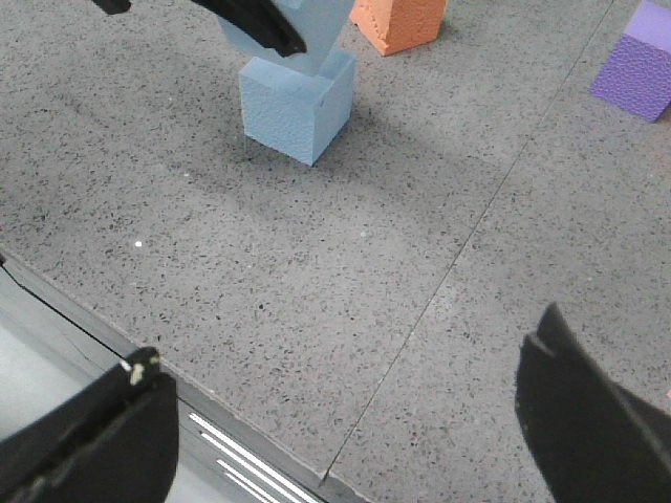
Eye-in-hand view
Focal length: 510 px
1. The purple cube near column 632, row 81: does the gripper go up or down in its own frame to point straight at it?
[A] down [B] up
B
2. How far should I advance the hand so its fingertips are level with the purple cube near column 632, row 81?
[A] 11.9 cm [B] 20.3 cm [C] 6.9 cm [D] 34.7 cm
D
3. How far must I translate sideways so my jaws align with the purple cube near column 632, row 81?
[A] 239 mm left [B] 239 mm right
B
